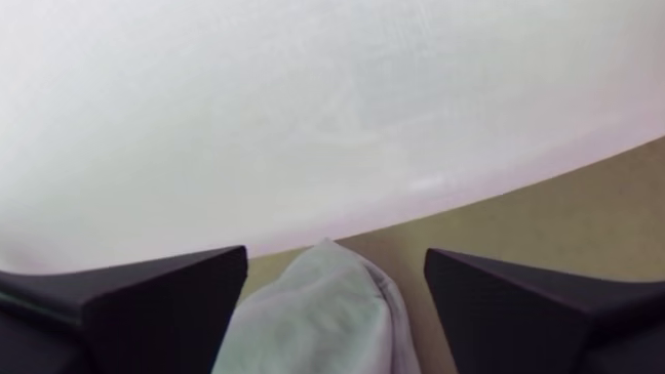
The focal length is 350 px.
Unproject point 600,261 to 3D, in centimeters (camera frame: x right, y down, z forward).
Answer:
(14.2, 4.2, 14.5)

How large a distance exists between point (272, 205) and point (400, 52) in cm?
13.7

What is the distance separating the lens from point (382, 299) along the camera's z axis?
18.0 centimetres

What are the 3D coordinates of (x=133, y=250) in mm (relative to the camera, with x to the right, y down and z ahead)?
(-184, 62, 288)

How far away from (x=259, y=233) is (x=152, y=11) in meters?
0.177

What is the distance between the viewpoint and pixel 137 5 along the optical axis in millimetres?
145

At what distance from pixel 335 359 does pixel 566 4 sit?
23.5 cm

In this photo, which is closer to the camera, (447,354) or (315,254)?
(447,354)

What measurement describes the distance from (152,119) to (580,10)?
268mm

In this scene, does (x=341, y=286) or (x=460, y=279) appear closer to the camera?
(x=460, y=279)

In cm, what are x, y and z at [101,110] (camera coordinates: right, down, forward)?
(-14.9, -4.7, 18.7)

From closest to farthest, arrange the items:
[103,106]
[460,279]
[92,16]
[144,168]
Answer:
[460,279] < [92,16] < [103,106] < [144,168]

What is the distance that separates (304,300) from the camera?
19.2cm

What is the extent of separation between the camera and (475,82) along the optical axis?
185 mm

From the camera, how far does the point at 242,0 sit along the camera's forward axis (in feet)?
0.492

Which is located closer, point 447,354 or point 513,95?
point 447,354

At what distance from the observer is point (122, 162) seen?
218 millimetres

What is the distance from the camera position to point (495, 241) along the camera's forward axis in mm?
182

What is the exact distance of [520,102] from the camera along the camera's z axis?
0.194 m

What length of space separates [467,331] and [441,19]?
5.79 inches

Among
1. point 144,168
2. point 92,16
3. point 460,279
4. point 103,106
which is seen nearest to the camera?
point 460,279

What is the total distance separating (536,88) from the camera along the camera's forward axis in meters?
0.187

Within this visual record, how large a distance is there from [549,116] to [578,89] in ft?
0.094
